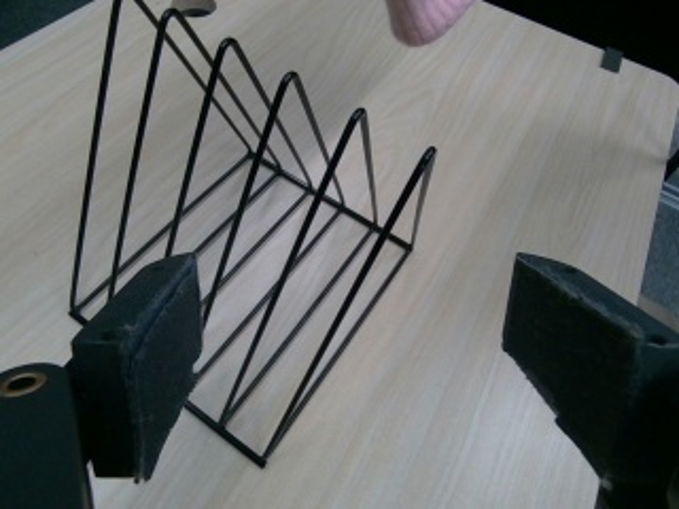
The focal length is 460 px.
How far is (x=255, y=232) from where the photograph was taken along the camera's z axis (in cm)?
35.7

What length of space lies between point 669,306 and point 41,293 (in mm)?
1424

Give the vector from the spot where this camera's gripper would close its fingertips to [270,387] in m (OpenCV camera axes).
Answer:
(-0.048, 0.078, 0.180)

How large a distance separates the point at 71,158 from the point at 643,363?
0.41m

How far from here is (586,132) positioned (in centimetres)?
48.4

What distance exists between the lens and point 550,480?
0.29 m

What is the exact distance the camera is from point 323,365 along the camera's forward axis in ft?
1.01

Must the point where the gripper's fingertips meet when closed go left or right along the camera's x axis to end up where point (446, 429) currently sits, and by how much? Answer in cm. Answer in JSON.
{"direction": "right", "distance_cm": 6.5}

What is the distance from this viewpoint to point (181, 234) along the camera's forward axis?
1.134ft

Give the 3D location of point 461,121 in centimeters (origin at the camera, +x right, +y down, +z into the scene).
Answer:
(12.0, -13.1, 46.2)

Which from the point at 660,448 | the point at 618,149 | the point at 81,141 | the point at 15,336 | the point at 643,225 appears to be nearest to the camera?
the point at 660,448

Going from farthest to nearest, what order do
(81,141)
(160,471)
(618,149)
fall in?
(618,149)
(81,141)
(160,471)

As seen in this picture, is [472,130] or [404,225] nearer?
[404,225]

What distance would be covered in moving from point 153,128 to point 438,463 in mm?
348

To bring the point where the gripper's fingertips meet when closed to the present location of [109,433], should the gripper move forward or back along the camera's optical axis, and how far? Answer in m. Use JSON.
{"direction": "back", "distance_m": 0.048}

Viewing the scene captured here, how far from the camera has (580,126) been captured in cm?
48.8

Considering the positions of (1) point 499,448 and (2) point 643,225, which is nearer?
(1) point 499,448

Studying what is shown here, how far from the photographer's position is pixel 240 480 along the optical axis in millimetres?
262

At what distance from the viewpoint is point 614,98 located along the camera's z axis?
524 millimetres

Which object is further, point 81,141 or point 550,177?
point 550,177

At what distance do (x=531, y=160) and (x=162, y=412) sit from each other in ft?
1.46

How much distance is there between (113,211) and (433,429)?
0.924 feet

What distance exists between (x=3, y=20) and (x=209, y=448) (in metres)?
1.81

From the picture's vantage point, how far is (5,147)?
0.36 m

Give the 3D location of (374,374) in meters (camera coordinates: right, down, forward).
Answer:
(0.023, 0.080, 0.309)

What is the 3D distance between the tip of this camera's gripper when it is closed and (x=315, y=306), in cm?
21.7

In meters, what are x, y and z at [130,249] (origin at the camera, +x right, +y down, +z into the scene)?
(-0.155, -0.004, 0.333)
